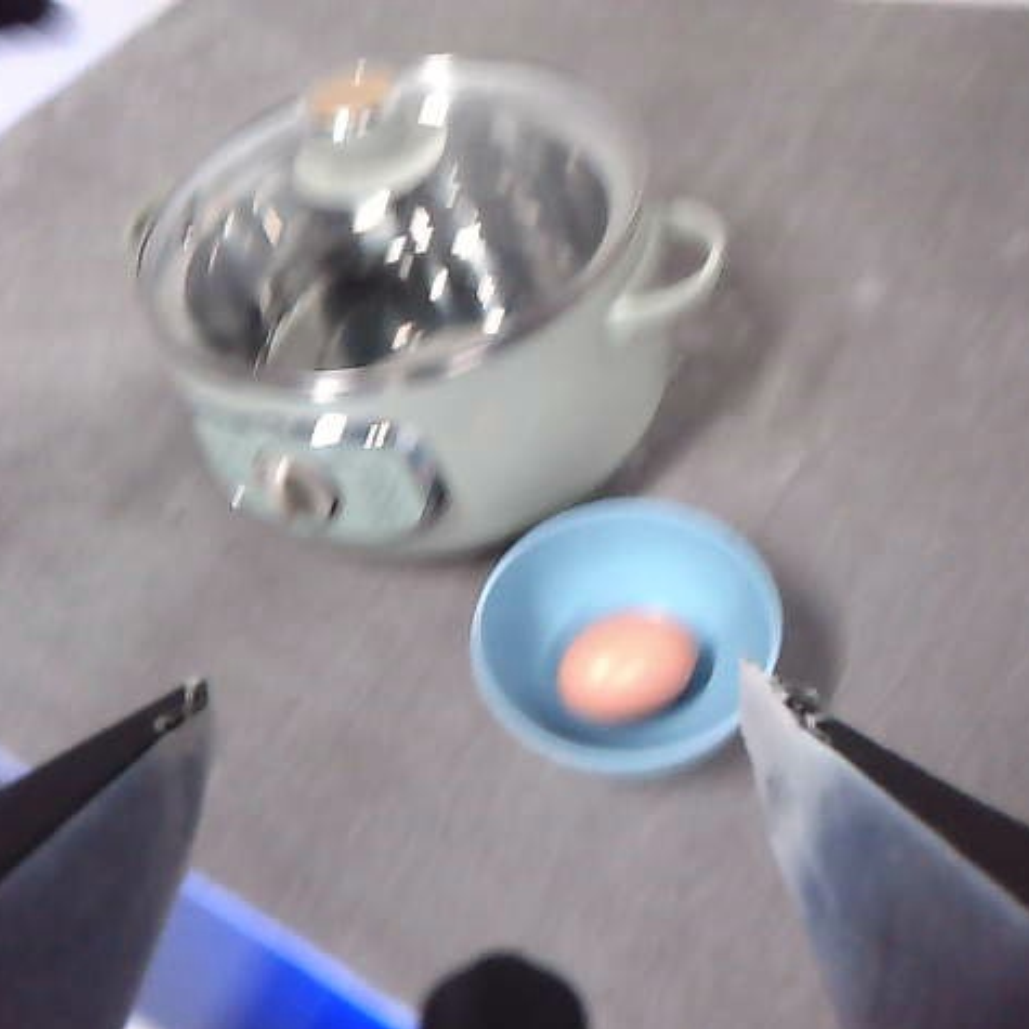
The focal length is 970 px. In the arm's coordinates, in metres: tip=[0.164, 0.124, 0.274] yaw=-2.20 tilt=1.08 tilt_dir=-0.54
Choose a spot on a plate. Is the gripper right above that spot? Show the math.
Plate: at (590, 564)
Going straight down, the gripper lands: below the image
Offset right in the image ≈ 0.008 m
Offset up in the image ≈ 0.194 m
Image right, in the arm's axes = (cos(yaw), sin(yaw)) = (cos(-2.20), sin(-2.20)) = (-0.589, -0.808)
Image up, in the arm's axes = (-sin(yaw), cos(yaw)) = (0.808, -0.589)
Move = offset right × image right + offset up × image up = 0.008 × (-0.589, -0.808) + 0.194 × (0.808, -0.589) = (0.152, -0.121) m
Goal = tip + move = (0.164, 0.124) + (0.152, -0.121) = (0.316, 0.003) m
Length of the move = √(0.152² + (-0.121)²) = 0.194 m
Lined up (within 0.02 m)? 0.194 ≥ 0.02, so no
